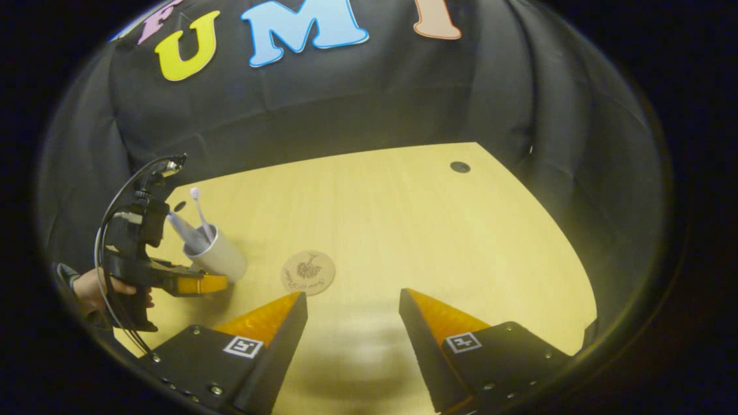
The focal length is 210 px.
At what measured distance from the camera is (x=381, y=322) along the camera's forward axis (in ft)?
0.817

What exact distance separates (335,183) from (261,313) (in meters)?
0.425

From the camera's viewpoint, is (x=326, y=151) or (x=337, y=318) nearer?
(x=337, y=318)

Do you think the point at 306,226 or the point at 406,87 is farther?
the point at 406,87

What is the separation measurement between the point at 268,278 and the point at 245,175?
435mm

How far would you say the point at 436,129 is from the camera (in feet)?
2.043

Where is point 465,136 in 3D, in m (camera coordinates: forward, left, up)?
(0.639, -0.342, 0.275)

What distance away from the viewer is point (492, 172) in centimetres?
48.4

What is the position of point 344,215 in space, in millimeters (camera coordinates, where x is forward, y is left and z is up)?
(417, 49, -19)

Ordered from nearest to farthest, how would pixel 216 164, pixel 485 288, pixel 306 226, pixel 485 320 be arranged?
1. pixel 485 320
2. pixel 485 288
3. pixel 306 226
4. pixel 216 164

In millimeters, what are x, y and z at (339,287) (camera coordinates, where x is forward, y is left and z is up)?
(297, 42, -138)

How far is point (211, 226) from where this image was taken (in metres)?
0.277

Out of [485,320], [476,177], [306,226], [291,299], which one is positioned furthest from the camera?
[476,177]

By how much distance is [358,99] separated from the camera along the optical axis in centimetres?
54.3

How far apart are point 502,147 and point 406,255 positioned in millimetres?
580

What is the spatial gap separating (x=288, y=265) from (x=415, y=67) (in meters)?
0.660

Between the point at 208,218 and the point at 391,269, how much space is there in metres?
0.475

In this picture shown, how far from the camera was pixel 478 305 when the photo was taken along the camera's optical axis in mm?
248

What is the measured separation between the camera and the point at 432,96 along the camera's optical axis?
54.5 cm

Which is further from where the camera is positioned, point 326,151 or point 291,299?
point 326,151

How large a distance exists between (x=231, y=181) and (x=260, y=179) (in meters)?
0.126

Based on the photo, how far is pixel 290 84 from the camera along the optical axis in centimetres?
48.8

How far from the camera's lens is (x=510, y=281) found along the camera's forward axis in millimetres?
264
